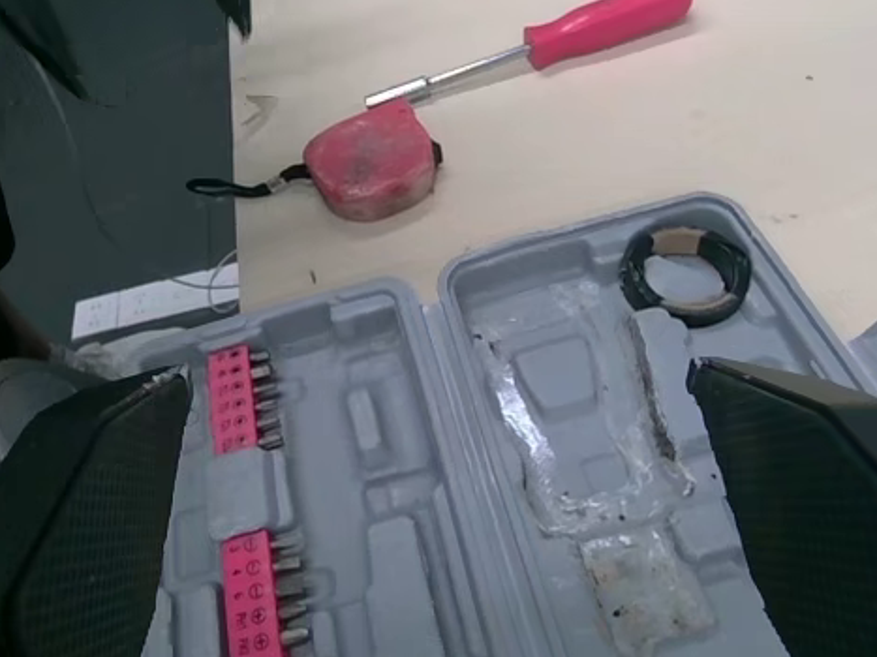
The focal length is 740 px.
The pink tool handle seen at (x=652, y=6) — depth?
14.5in
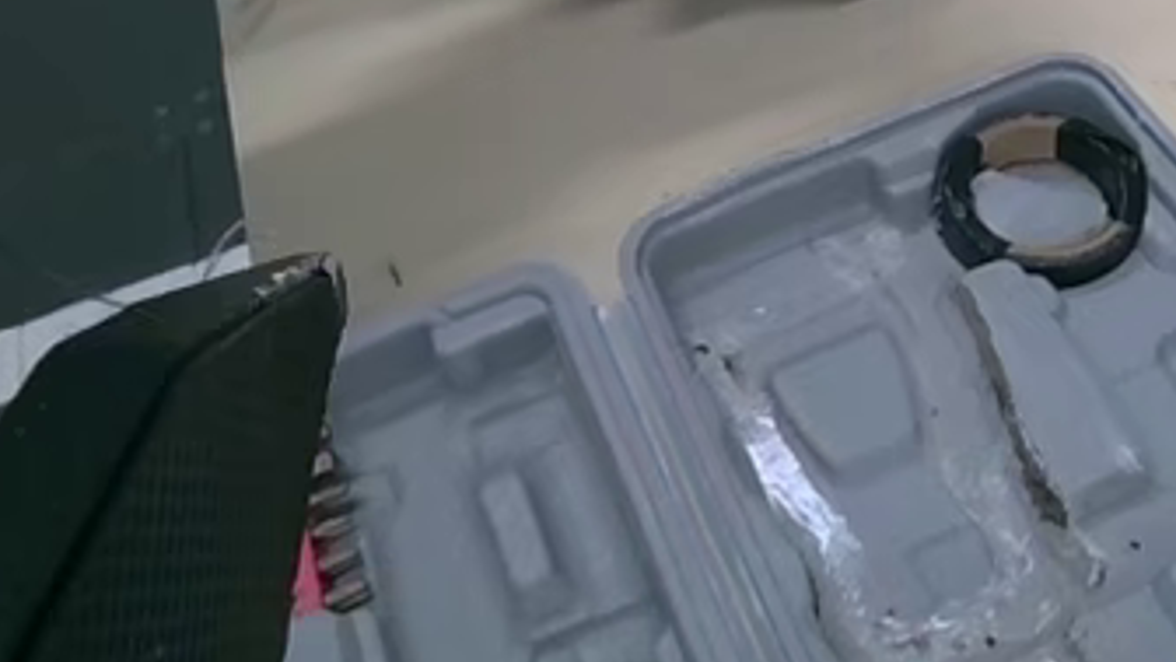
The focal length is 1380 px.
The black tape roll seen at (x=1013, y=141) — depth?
12.2in
